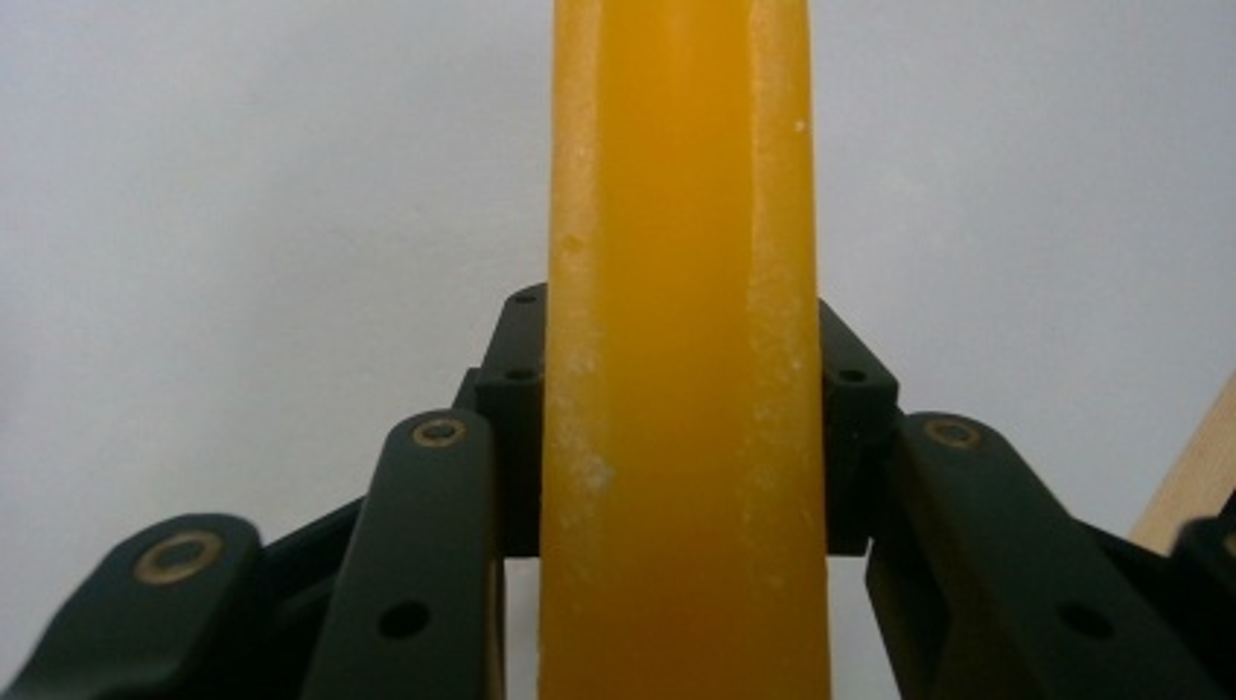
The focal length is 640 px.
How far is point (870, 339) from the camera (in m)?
0.17
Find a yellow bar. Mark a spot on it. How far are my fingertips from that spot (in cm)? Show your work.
Where the fingertips would meet: at (646, 322), depth ≈ 10.8 cm
Yellow bar: at (683, 576), depth ≈ 7.0 cm
Forward = object depth - fingertip depth = 7.0 - 10.8 = -3.8 cm
Right of the fingertips ≈ 0.2 cm
Down from the fingertips ≈ 2.9 cm
Total distance = √(forward² + right² + down²) = √((-3.8)² + 0.2² + 2.9²) = 4.8 cm
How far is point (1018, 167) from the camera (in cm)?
18.7
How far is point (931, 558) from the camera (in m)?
0.07
